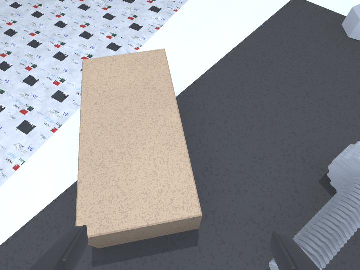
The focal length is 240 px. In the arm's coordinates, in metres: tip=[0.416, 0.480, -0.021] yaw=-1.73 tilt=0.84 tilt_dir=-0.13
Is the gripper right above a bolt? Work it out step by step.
Bolt: at (335, 213)
Going straight down, the gripper lands at: (181, 253)
Gap right in the image ≈ 0.086 m
Gap up in the image ≈ 0.021 m
Image right, in the arm's axes = (cos(yaw), sin(yaw)) = (cos(-1.73), sin(-1.73)) = (-0.159, -0.987)
Image up, in the arm's axes = (-sin(yaw), cos(yaw)) = (0.987, -0.159)
Move = gap right × image right + gap up × image up = 0.086 × (-0.159, -0.987) + 0.021 × (0.987, -0.159) = (0.007, -0.088) m
New position = tip + move = (0.416, 0.480) + (0.007, -0.088) = (0.423, 0.392) m
Length of the move = √(0.007² + (-0.088)²) = 0.088 m
Lined up (within 0.02 m)? 0.088 ≥ 0.02, so no
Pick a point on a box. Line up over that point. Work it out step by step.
Box: at (132, 152)
Going straight down, the gripper lands at: (181, 253)
Gap right in the image ≈ -0.032 m
Gap up in the image ≈ 0.052 m
Image right, in the arm's axes = (cos(yaw), sin(yaw)) = (cos(-1.73), sin(-1.73)) = (-0.159, -0.987)
Image up, in the arm's axes = (-sin(yaw), cos(yaw)) = (0.987, -0.159)
Move = gap right × image right + gap up × image up = -0.032 × (-0.159, -0.987) + 0.052 × (0.987, -0.159) = (0.056, 0.023) m
New position = tip + move = (0.416, 0.480) + (0.056, 0.023) = (0.472, 0.503) m
Length of the move = √(0.056² + 0.023²) = 0.061 m
Lined up already (within 0.02 m)? 0.061 ≥ 0.02, so no
